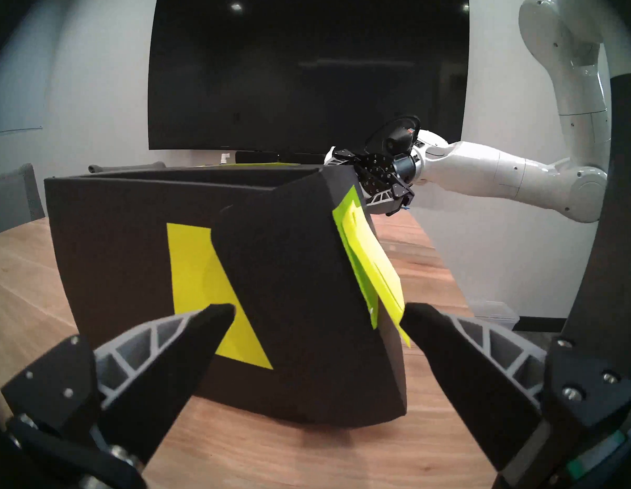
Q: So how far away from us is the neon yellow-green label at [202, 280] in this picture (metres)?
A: Roughly 0.14 m.
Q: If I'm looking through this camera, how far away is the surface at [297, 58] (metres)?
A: Roughly 1.09 m.
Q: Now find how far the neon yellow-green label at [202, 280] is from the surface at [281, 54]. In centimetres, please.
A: Roughly 132 cm.
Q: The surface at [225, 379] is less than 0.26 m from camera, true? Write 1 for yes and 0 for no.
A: 1
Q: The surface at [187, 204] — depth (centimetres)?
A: Roughly 12 cm.
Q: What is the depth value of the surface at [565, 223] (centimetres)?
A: Roughly 116 cm.
